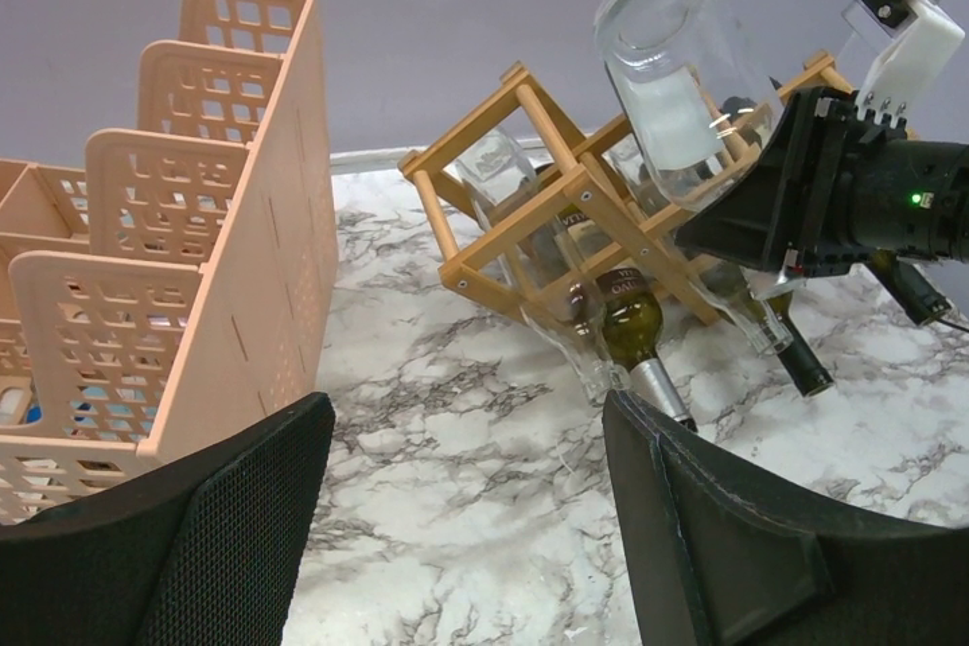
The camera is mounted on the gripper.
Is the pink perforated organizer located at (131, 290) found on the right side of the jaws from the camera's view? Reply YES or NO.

NO.

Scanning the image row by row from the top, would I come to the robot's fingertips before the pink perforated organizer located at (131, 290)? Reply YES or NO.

NO.

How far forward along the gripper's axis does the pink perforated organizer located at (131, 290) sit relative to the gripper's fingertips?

9.8 centimetres.

